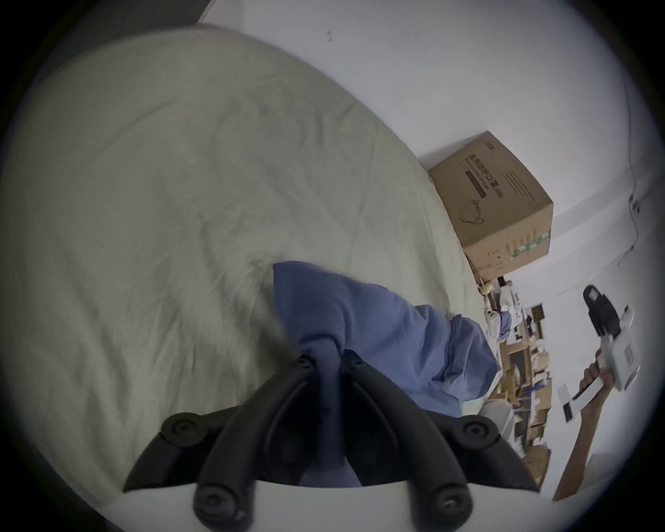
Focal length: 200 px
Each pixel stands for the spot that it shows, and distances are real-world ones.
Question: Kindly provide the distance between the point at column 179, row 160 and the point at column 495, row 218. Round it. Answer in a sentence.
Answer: Between the point at column 179, row 160 and the point at column 495, row 218, the distance is 98 centimeters.

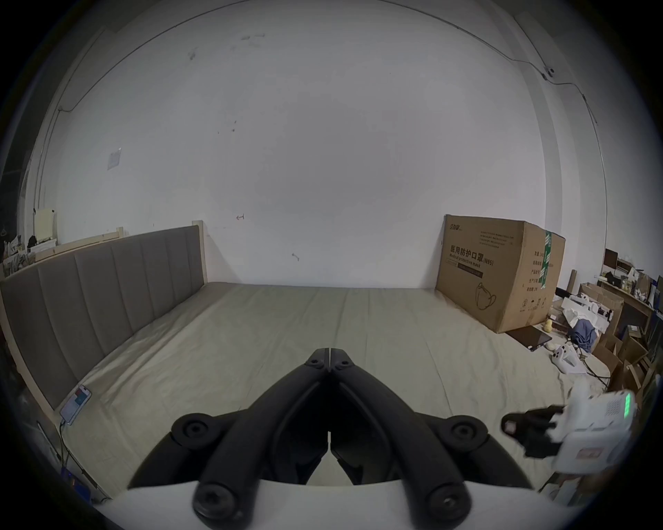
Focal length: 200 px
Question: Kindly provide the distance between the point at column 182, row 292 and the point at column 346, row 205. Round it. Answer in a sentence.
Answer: Between the point at column 182, row 292 and the point at column 346, row 205, the distance is 99 centimeters.

